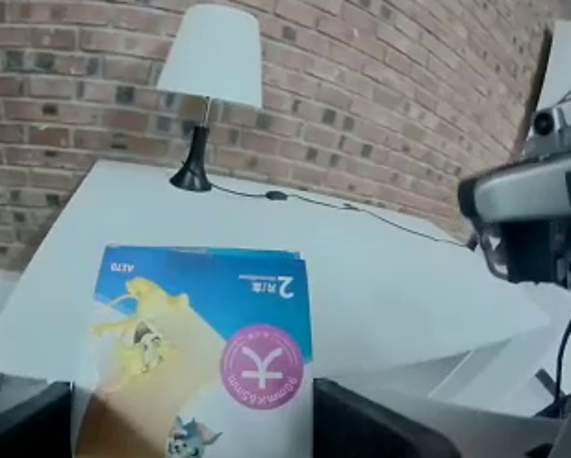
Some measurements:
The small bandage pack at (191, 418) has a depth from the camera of 0.07 m.
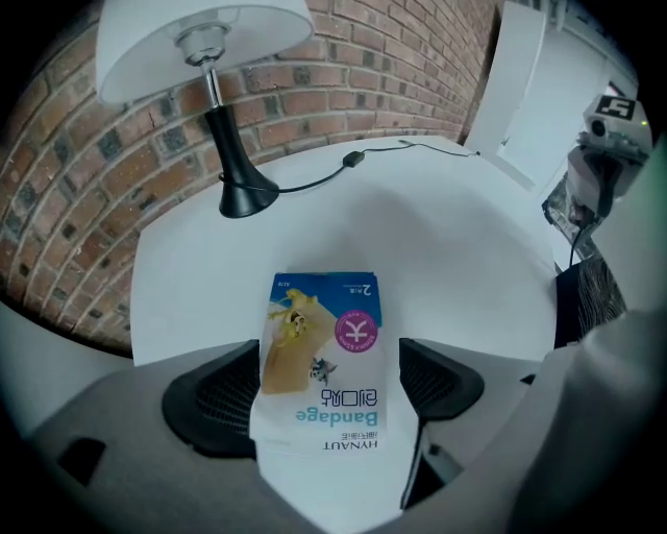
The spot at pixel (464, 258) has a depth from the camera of 0.18 m.
